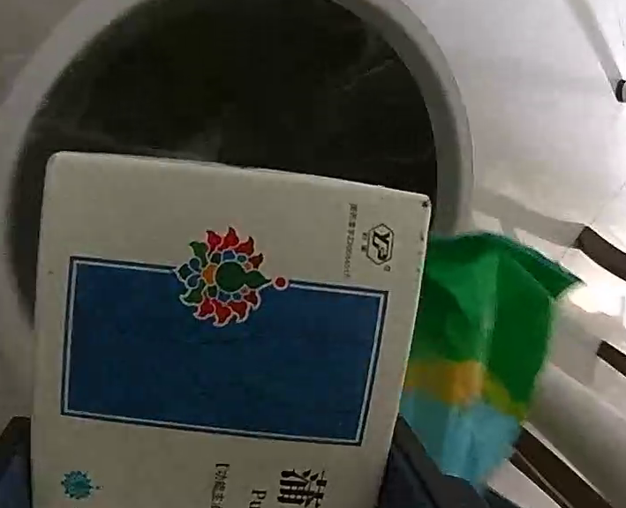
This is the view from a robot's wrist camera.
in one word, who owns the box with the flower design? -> unknown
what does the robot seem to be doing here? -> it looks like it's holding a box over a round bin, maybe to drop it in.
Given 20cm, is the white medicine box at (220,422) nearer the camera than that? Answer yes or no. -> yes
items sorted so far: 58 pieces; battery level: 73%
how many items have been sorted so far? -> 58 pieces so far
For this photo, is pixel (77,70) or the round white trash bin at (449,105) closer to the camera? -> pixel (77,70)
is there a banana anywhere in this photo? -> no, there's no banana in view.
